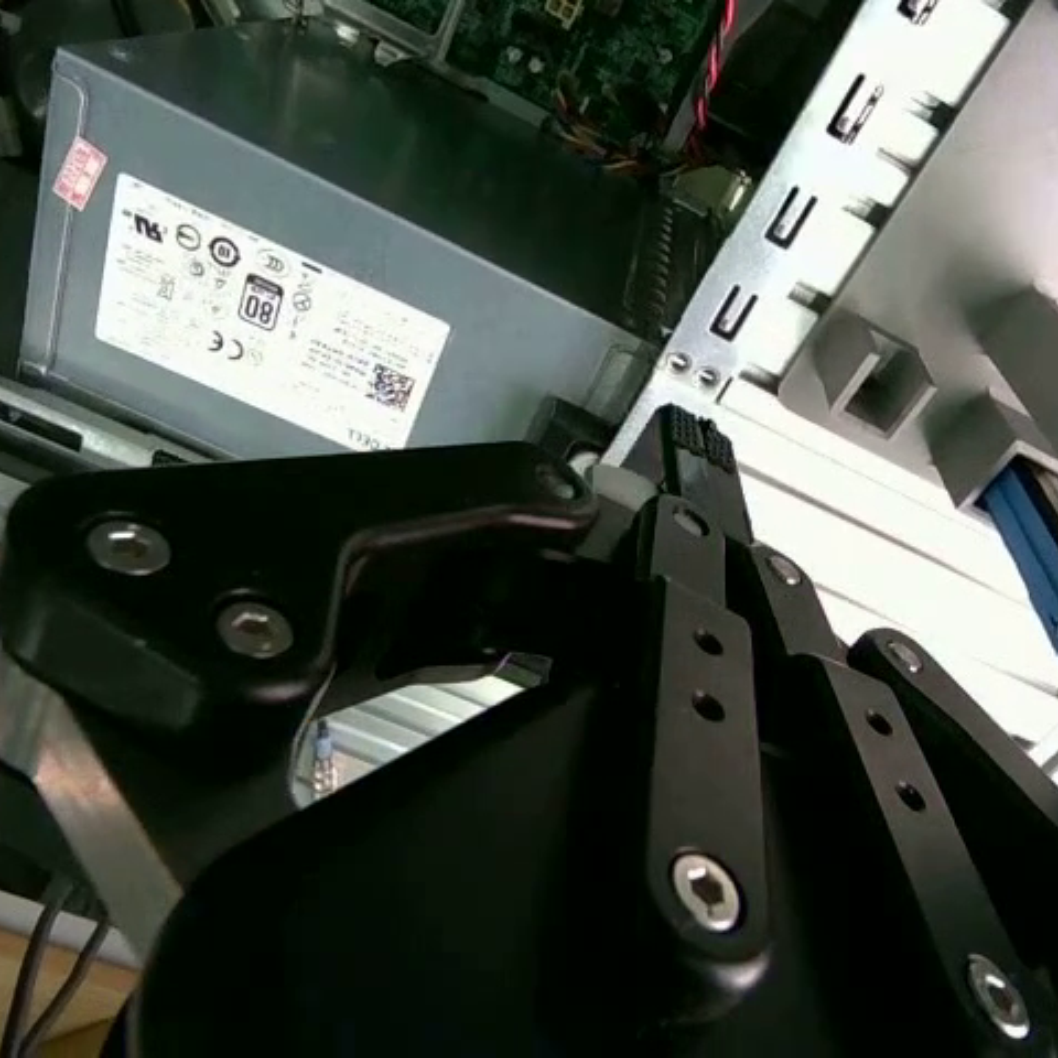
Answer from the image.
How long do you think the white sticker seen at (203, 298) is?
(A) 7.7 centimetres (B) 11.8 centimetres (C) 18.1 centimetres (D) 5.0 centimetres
A
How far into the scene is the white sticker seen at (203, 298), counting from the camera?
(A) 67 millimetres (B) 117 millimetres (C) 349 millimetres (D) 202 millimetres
D
